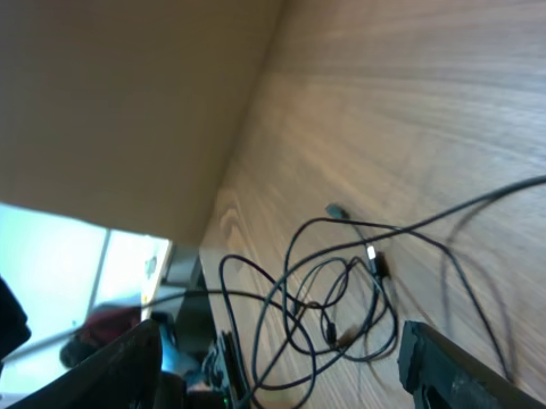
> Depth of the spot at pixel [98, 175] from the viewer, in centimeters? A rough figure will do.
About 91 centimeters
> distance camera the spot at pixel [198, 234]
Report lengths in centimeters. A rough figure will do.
About 103 centimeters
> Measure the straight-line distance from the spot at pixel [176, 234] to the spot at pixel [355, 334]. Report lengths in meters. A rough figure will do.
About 0.74 meters
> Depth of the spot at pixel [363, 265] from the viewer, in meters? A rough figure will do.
About 0.38 meters
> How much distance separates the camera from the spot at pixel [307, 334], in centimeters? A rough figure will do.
About 45 centimeters
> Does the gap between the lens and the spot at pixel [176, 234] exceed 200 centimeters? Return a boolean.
False
